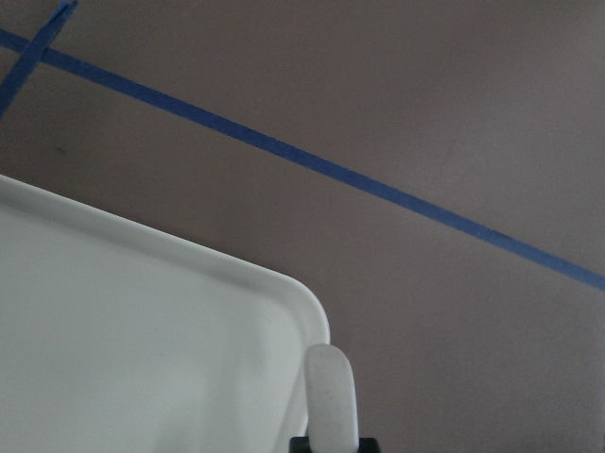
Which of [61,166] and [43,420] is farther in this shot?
[61,166]

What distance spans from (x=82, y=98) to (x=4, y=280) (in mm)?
106

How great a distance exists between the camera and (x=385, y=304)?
0.834 feet

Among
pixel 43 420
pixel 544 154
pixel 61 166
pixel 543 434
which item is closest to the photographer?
pixel 43 420

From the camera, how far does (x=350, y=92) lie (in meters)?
0.291

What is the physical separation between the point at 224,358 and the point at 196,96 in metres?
0.152

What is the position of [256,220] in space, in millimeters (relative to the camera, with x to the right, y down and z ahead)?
(-26, -5, 250)

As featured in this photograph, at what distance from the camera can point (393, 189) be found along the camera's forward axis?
10.92 inches

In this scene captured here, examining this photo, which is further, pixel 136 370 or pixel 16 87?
pixel 16 87

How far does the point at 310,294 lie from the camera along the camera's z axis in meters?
0.231

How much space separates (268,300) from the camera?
0.236 meters

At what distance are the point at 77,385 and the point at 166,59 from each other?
187 millimetres

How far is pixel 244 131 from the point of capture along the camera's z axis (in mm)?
263

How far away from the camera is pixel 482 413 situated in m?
0.250

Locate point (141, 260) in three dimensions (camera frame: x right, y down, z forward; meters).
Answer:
(-0.083, 0.016, 0.226)

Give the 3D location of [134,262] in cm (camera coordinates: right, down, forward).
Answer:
(-8.6, 1.7, 22.5)

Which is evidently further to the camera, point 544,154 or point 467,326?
point 544,154

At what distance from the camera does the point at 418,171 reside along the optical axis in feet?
0.940

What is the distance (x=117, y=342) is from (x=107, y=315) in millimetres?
14

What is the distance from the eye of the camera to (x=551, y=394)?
26.4 cm

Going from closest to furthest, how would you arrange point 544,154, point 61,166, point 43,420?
1. point 43,420
2. point 61,166
3. point 544,154

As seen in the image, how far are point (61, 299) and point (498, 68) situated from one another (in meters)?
0.328

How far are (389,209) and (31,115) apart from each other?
0.209 meters
